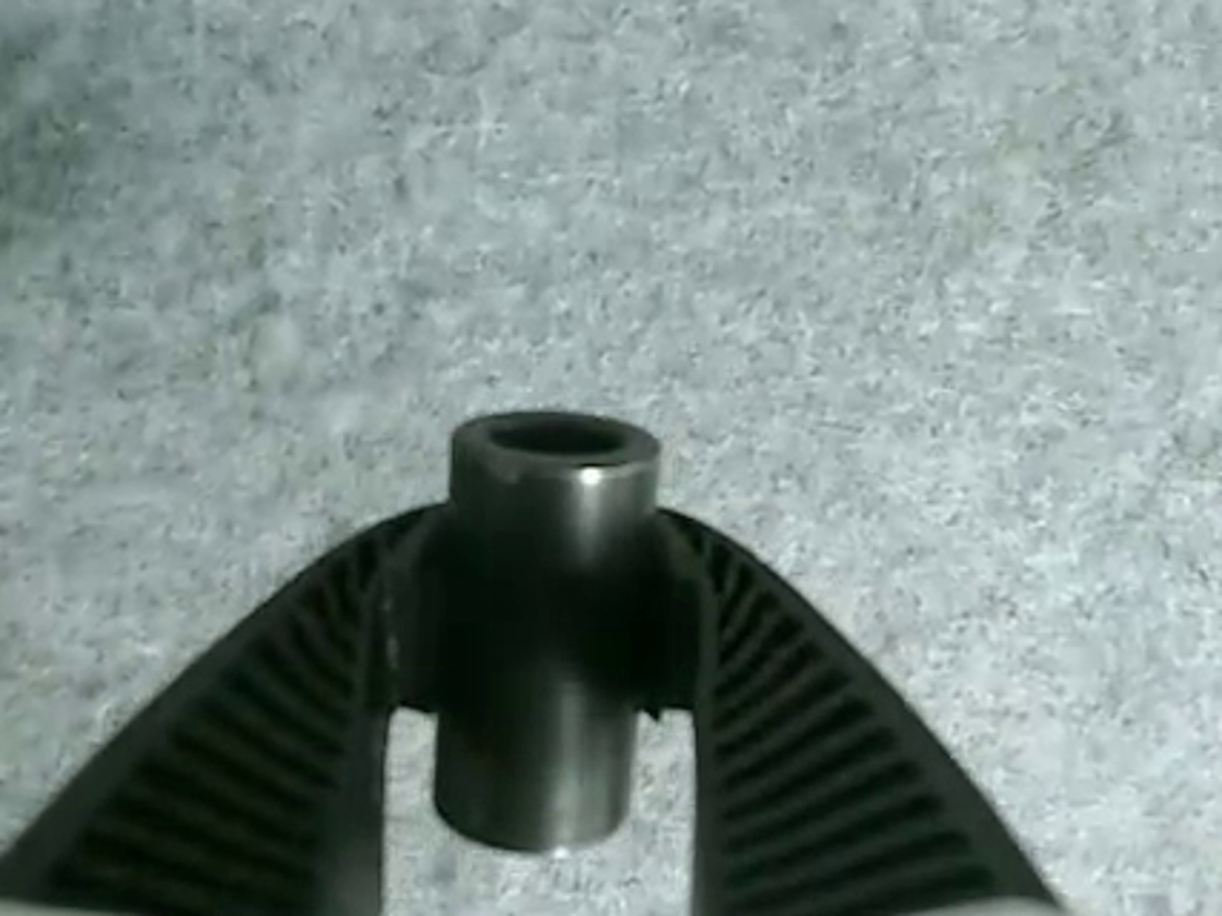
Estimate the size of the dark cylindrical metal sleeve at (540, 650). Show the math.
Physical size ≈ 4.1 cm
Edge pixels: (535, 849), (548, 414)
Apparent size = √((548 − 535)² + (849 − 414)²) = 435 px
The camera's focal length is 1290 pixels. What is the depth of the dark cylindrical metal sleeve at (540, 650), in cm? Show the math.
Distance = focal length × physical size / apparent size = 1290 × 4.1 / 435 = 12.2 cm
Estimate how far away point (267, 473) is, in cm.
22.1
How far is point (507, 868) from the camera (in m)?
0.23
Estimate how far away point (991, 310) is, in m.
0.25
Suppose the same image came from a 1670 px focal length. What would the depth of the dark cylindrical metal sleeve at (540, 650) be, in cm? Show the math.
Distance = focal length × physical size / apparent size = 1670 × 4.1 / 435 = 15.7 cm
